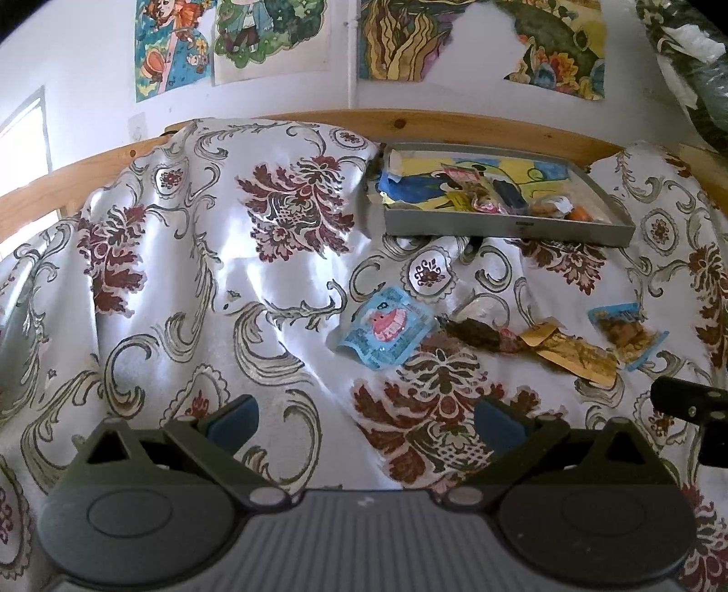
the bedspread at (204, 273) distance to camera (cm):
27.0
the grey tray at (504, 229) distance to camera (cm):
37.3
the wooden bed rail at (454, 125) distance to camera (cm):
52.2
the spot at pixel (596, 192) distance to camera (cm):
43.4
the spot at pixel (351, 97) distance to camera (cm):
56.2
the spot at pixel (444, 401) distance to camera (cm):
25.8
